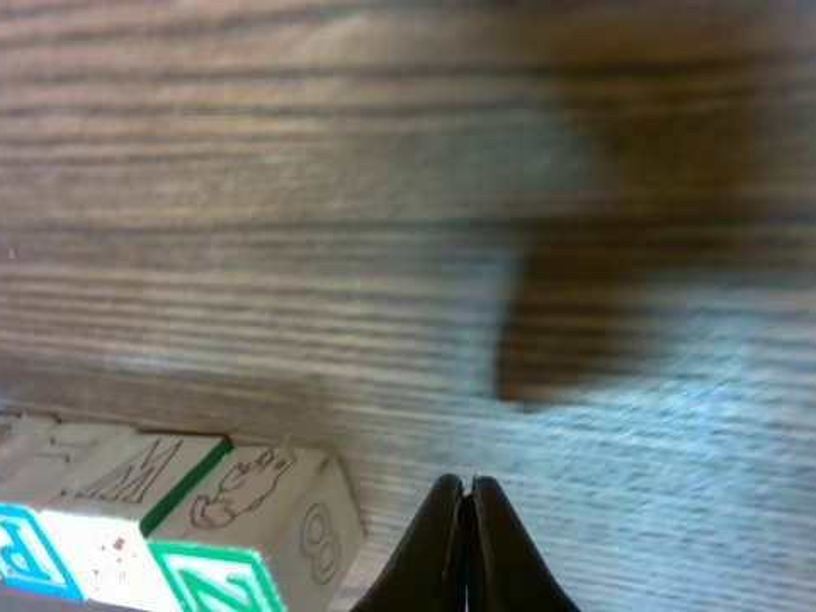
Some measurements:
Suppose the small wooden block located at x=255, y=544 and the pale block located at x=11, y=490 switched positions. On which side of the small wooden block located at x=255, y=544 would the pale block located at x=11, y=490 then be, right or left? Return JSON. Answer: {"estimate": "right"}
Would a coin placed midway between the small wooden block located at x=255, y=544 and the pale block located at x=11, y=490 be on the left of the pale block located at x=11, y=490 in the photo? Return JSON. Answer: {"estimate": "no"}
